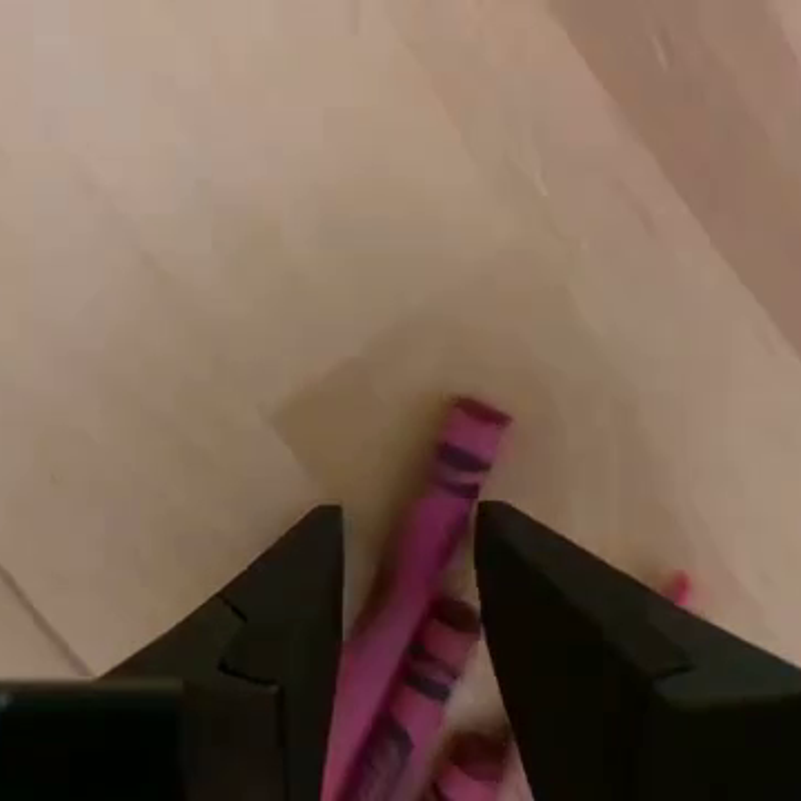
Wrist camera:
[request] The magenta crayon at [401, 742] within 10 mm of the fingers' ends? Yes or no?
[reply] No.
